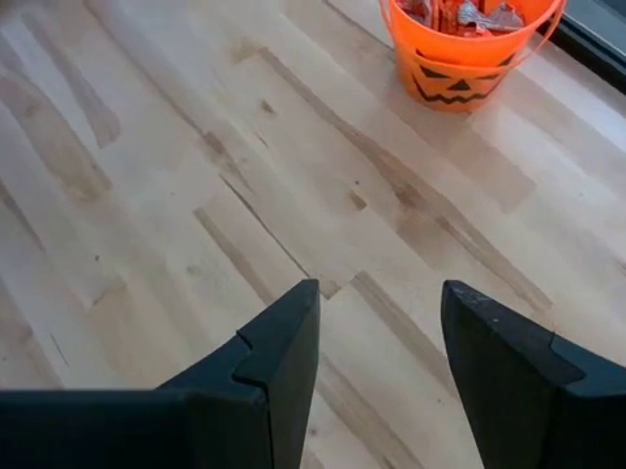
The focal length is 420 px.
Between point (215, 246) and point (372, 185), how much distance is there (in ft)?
0.526

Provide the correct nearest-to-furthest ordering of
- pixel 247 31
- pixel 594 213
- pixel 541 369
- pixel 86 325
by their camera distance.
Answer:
pixel 541 369 < pixel 594 213 < pixel 86 325 < pixel 247 31

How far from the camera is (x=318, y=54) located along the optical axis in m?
0.469

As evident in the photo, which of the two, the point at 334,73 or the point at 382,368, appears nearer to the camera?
the point at 382,368

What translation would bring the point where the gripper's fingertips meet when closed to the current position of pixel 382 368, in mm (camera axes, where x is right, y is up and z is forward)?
(39, -94, 245)

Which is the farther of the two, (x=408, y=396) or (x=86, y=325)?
(x=86, y=325)

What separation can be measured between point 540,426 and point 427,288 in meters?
0.317

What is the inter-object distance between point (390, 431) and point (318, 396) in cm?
6.5

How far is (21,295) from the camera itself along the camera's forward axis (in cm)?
42.6

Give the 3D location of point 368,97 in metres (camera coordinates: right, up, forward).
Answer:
(0.059, 0.144, 0.442)

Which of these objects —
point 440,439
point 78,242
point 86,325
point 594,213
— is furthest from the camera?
point 78,242

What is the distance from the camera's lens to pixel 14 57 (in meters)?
0.531

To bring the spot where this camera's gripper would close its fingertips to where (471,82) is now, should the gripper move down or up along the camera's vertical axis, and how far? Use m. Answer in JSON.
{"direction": "up", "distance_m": 0.153}

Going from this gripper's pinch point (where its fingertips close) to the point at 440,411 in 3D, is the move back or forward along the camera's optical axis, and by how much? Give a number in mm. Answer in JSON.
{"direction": "forward", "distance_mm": 227}

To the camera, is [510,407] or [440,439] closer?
[510,407]

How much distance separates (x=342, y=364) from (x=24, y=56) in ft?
1.689

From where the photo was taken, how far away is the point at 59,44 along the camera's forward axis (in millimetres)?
528

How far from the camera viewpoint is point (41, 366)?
0.400 meters

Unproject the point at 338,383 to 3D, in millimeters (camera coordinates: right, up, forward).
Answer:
(22, -125, 355)

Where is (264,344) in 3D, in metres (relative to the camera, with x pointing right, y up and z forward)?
(-0.008, -0.019, 0.073)

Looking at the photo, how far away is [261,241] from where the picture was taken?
0.407 m

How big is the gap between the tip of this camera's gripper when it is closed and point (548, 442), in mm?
54

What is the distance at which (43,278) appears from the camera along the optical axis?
429 mm

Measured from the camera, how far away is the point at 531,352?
0.064 meters

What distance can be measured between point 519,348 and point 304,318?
0.130 ft

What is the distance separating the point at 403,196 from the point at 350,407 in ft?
0.639

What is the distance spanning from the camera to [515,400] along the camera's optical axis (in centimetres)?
6.6
